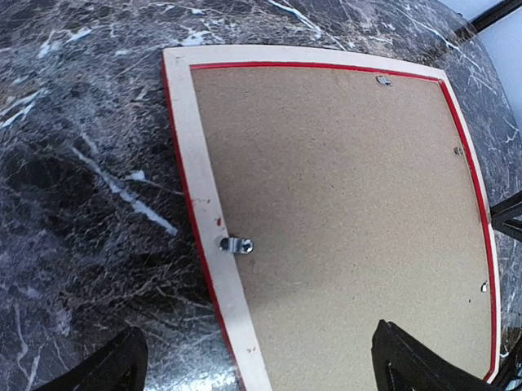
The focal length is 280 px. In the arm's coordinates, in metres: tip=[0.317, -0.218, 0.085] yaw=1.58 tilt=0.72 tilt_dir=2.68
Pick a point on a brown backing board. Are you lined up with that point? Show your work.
Brown backing board: pixel (339, 173)
Where the gripper would land if it went straight down: (223, 316)
Offset right in the image: about 0.083 m
Offset up in the image: about 0.088 m
Image right, in the arm's axes = (cos(yaw), sin(yaw)) = (cos(1.58), sin(1.58)) = (-0.009, 1.000)
Image up, in the arm's axes = (-sin(yaw), cos(yaw)) = (-1.000, -0.009)
Move = offset right * image right + offset up * image up = 0.083 * (-0.009, 1.000) + 0.088 * (-1.000, -0.009) = (-0.089, 0.082) m
Goal = tip + move = (0.317, -0.218) + (-0.089, 0.082) = (0.228, -0.136) m
Distance to move = sqrt((-0.089)^2 + 0.082^2) = 0.121 m
Lined up (within 0.02 m)? 0.121 >= 0.02, so no
